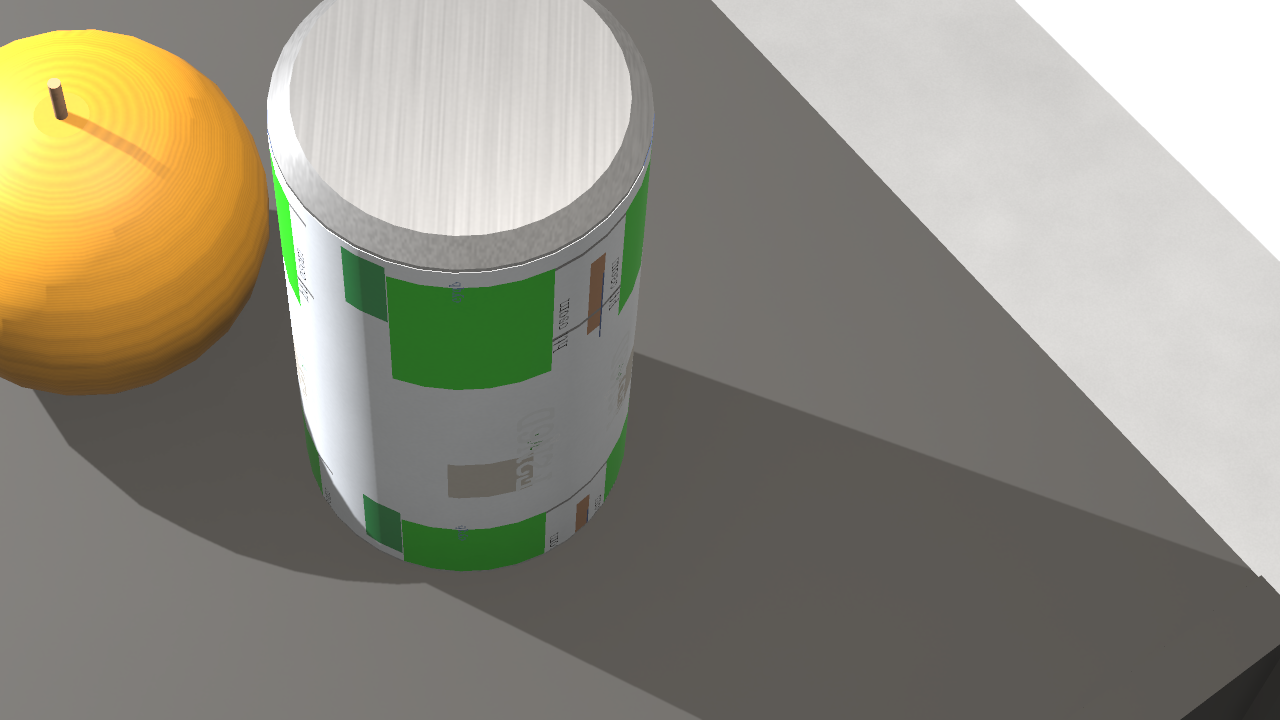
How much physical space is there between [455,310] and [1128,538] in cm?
17.4

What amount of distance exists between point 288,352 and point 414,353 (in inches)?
4.25

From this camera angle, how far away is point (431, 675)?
0.532 meters

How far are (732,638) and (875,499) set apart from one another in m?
0.044

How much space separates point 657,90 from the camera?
0.607 meters

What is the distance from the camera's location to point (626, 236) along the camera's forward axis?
1.520 feet

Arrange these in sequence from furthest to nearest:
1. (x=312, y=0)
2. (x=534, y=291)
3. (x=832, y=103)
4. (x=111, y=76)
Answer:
1. (x=832, y=103)
2. (x=312, y=0)
3. (x=111, y=76)
4. (x=534, y=291)

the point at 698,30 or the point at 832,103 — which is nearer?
the point at 698,30

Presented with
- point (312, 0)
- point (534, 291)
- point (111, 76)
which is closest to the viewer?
point (534, 291)

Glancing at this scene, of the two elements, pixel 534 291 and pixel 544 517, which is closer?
pixel 534 291

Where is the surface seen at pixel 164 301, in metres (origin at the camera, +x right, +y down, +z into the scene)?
(-0.092, -0.011, 0.518)

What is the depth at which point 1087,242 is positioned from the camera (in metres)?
0.883

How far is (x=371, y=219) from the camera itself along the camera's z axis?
441 mm

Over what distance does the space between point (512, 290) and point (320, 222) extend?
0.034 metres

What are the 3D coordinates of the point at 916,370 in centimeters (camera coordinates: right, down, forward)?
(5.9, 0.2, 57.3)

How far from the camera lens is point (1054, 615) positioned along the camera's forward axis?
545 millimetres

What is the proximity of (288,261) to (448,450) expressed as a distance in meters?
0.047

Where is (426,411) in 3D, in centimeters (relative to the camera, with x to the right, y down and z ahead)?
(-3.8, 0.9, 48.3)

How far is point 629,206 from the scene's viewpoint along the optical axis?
1.495 ft

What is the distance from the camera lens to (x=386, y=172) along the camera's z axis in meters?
0.445

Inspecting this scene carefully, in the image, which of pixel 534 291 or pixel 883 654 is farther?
pixel 883 654

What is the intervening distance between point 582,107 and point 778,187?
0.147 metres

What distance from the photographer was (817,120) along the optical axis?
1.985ft
